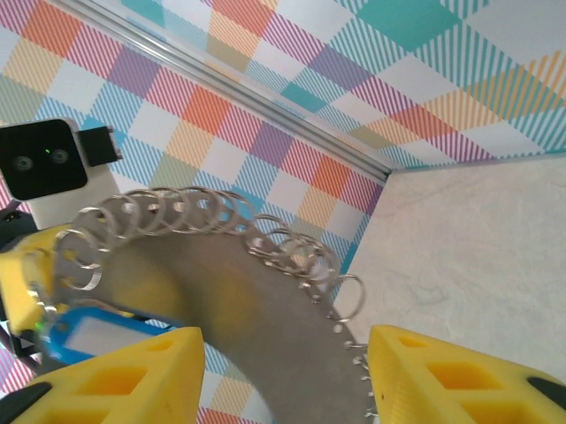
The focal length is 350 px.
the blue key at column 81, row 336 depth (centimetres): 11.3
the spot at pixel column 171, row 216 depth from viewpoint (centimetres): 11.9
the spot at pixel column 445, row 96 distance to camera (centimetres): 49.9
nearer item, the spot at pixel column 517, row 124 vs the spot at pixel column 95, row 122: spot at pixel column 517, row 124
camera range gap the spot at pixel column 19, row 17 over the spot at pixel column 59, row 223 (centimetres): 49.7
